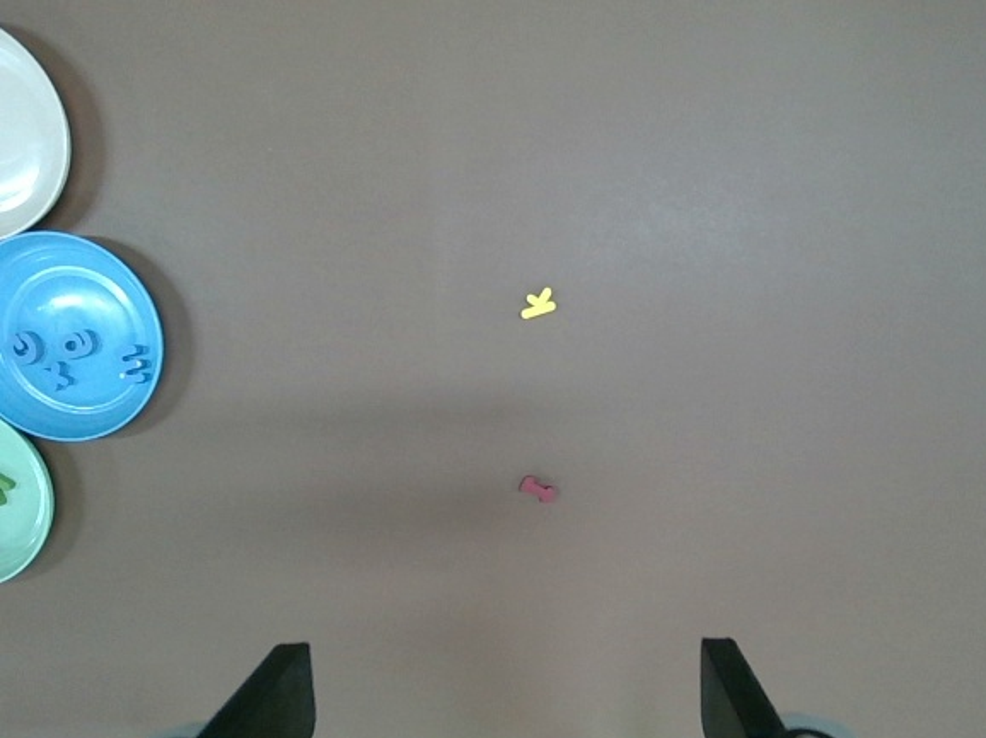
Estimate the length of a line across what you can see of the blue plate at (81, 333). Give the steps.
True size ≈ 19.1 cm
Edge pixels: (81, 239), (81, 440)
Apparent size = 440 − 239 = 201 px
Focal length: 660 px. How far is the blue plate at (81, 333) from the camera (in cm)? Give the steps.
Depth = focal length × true size / apparent size = 660 × 19.1 / 201 = 62.7 cm
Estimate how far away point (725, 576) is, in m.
0.67
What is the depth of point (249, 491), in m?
0.67
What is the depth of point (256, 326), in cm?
63.8
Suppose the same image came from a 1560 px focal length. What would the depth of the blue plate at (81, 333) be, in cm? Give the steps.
Depth = focal length × true size / apparent size = 1560 × 19.1 / 201 = 148.2 cm
